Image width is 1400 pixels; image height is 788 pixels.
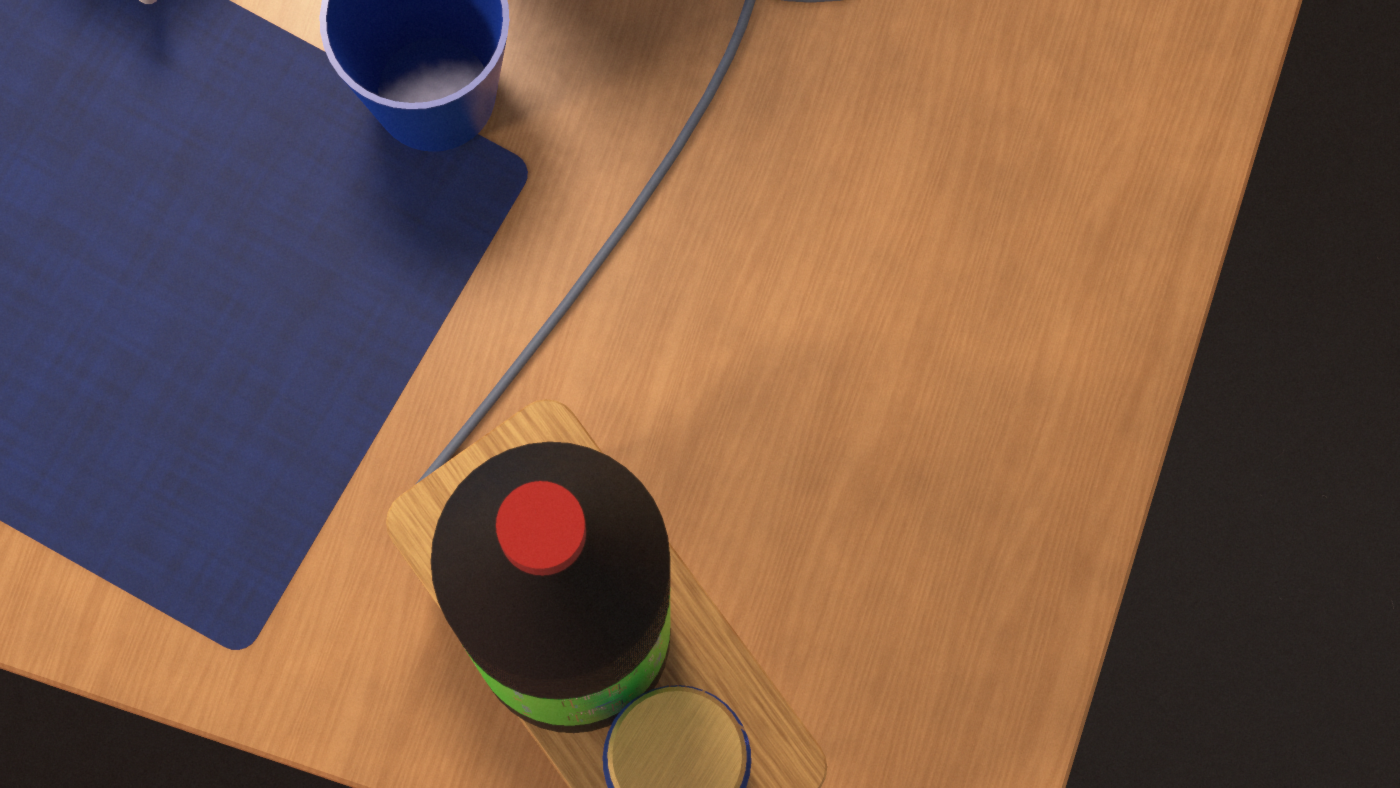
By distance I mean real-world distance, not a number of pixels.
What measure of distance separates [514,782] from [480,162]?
310 millimetres

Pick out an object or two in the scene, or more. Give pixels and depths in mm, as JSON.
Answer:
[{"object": "bottle", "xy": [556, 583], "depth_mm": 937}]

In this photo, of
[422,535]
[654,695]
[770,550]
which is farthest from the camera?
[770,550]

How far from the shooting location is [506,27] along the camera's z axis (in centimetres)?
125.5

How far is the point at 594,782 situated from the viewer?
1.204m

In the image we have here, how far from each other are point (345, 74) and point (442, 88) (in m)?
0.115

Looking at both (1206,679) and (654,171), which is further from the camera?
(1206,679)

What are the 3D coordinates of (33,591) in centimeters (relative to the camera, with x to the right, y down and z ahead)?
(-32.3, 9.6, 130.9)

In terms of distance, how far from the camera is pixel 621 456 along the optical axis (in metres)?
1.326

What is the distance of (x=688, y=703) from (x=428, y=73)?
403 millimetres

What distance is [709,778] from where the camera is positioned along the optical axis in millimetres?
1106

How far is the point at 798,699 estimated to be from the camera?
1302mm

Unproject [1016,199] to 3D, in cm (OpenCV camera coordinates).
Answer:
(15.9, -9.8, 135.5)

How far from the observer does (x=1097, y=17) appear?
1.376 m

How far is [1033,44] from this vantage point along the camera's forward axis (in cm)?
137.2

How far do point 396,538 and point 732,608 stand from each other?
0.589 feet

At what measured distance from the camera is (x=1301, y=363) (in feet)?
7.521

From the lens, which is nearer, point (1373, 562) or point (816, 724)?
point (816, 724)
